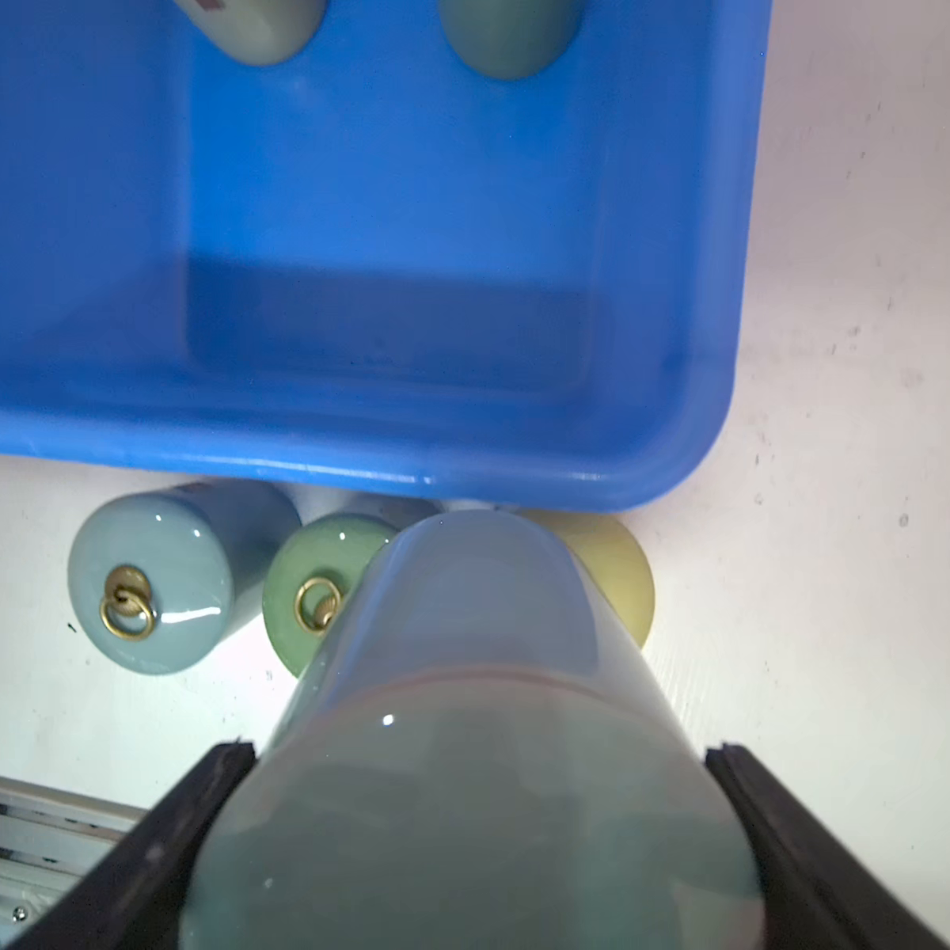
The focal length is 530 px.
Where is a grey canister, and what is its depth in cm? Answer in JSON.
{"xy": [169, 559], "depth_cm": 24.0}
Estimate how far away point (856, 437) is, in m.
0.294
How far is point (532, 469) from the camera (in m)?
0.190
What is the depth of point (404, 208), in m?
0.305
